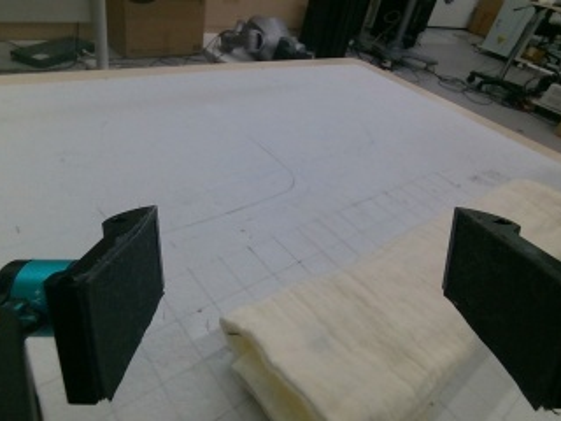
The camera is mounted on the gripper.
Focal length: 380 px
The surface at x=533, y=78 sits 3.41 meters from the camera.
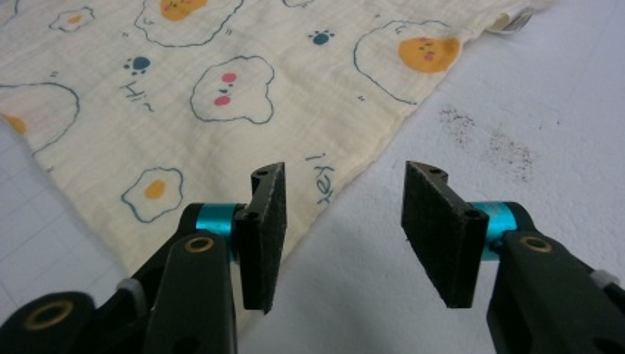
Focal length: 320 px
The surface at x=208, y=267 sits 0.06 meters from the camera.
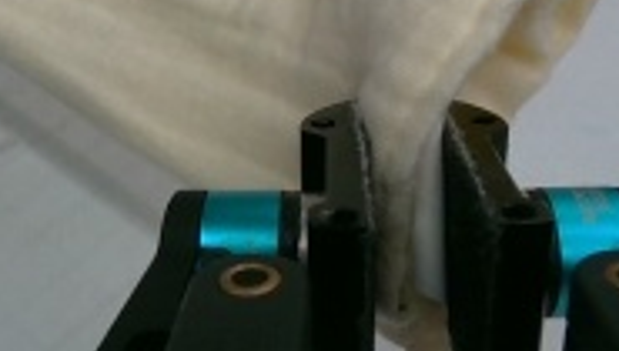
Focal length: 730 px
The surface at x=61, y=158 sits 0.27 meters from the camera.
